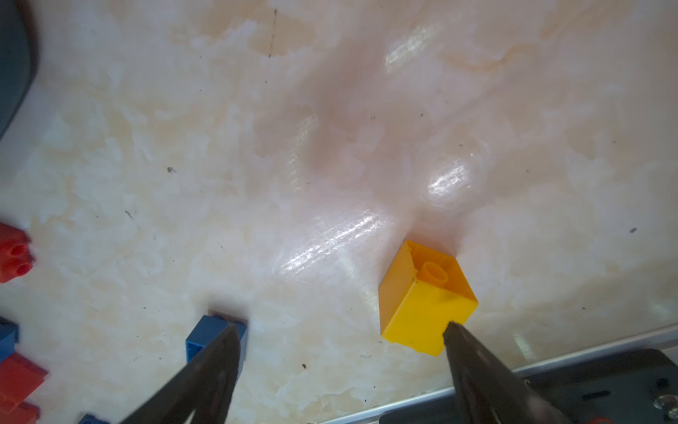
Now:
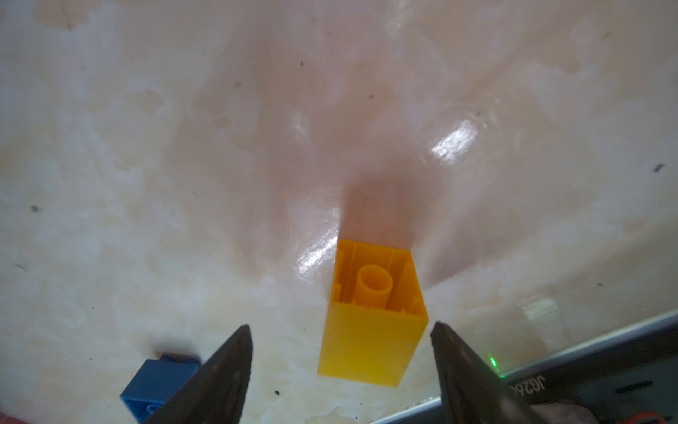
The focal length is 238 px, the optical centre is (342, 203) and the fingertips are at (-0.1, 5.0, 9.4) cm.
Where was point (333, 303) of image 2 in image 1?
[415, 281]
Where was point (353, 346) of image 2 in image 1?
[418, 316]
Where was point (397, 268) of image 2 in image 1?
[446, 269]
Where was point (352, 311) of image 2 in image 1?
[427, 289]
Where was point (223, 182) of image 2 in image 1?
[333, 181]
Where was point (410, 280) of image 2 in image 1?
[459, 276]
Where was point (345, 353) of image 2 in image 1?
[410, 322]
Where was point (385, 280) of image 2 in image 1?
[442, 274]
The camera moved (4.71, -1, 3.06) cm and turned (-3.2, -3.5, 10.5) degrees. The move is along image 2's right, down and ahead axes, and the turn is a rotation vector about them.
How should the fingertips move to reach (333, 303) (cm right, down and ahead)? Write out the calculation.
In image 1: (415, 281)
Lens distortion: small
Without the rotation = (415, 281) rotated by (3.2, 3.5, -10.5) degrees = (442, 252)
Shift in x = 442 - 333 = 109 px
Pixels from centre = 442 - 342 = 100 px
Depth = (focal length * move right - pixels from centre * move ahead) / shift = (238 * 4.71 - 100 * 3.06) / 109 = (1120.98 - 306) / 109 = 814.98 / 109 = 7.5 cm
Right of the camera = (x - centre x) * depth / focal length = (333 - 342) * 7.5 / 238 = -0.3 cm
Down from the camera = (y - centre y) * depth / focal length = (303 - 203) * 7.5 / 238 = 3.2 cm
Offset = (right, down, depth) - fingertips = (-0.3, 3.2, 7.5) - (-0.1, 5.0, 9.4) = (-0.2, -1.8, -1.9) cm
Is that point where the fingertips would close? no
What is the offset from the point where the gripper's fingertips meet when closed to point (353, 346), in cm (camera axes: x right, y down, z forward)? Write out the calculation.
In image 1: (418, 316)
Lens distortion: small
Without the rotation = (418, 316) rotated by (3.2, 3.5, -10.5) degrees = (451, 286)
Shift in x = 451 - 353 = 98 px
Pixels from centre = 451 - 342 = 109 px
Depth = (focal length * move right - pixels from centre * move ahead) / shift = (238 * 4.71 - 109 * 3.06) / 98 = (1120.98 - 333.54) / 98 = 787.44 / 98 = 8.0 cm
Right of the camera ~ 0.4 cm
Down from the camera ~ 4.5 cm
Offset = (right, down, depth) - fingertips = (0.4, 4.5, 8.0) - (-0.1, 5.0, 9.4) = (0.5, -0.5, -1.4) cm
Is that point where the fingertips would close? maybe
